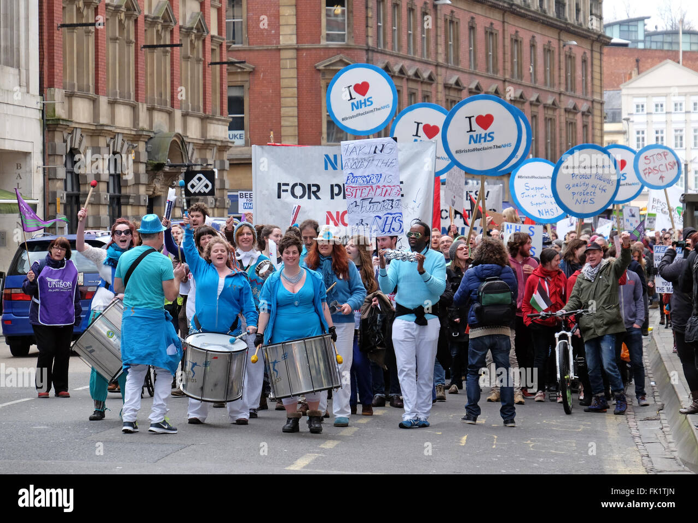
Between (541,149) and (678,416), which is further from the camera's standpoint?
(541,149)

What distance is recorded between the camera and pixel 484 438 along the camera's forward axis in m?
10.3

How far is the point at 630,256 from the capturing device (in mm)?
11960

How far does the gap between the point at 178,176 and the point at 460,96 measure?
2401cm

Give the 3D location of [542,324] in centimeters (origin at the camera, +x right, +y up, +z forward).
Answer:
(217, -70, 1282)

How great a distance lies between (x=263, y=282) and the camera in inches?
466

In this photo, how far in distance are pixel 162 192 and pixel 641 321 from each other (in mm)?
24339

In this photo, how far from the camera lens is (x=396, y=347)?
10759 millimetres

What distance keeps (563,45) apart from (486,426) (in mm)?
59461

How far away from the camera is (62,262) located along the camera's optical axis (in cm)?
1293

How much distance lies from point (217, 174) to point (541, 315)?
2707 centimetres

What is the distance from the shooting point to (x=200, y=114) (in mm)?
37989

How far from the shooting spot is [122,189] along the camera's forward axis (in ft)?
109

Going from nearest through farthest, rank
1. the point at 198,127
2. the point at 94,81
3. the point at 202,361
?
1. the point at 202,361
2. the point at 94,81
3. the point at 198,127

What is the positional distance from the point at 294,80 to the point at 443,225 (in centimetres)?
2990

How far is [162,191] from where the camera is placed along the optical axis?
115 feet

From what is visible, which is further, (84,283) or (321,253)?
(84,283)

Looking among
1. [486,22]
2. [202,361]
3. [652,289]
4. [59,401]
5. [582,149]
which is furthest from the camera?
[486,22]

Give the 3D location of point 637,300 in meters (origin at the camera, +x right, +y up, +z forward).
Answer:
(3.27, -0.44, 12.98)

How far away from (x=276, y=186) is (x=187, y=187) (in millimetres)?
8757

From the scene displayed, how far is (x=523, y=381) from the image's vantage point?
43.7 ft

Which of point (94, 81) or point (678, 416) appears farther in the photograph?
point (94, 81)

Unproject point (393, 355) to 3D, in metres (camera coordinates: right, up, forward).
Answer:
(0.49, -1.04, 12.59)
